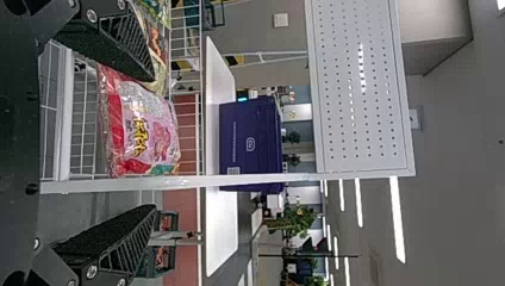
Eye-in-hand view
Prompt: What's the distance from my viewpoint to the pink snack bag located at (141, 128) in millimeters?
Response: about 404mm

